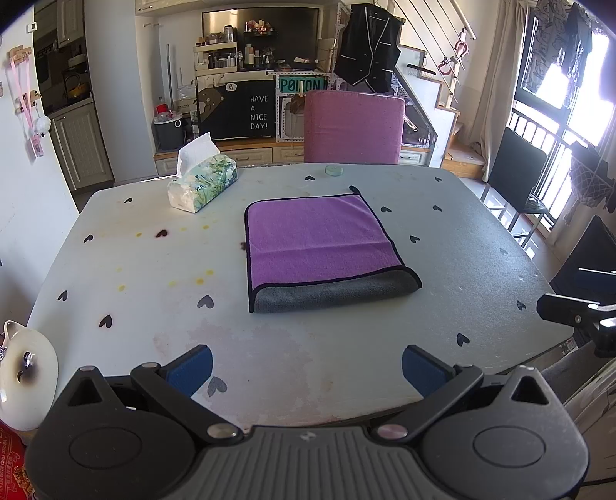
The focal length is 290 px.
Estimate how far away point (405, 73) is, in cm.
171.1
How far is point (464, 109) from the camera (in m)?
2.37
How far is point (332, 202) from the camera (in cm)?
65.7
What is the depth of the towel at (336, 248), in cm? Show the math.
Real size ≈ 30.0 cm
Edges: (246, 260), (393, 241)
Size in the image = sqrt((393 - 246)^2 + (260 - 241)^2) = 148 px
Depth = focal length * real size / size in the image = 290 * 30.0 / 148 = 58.8 cm
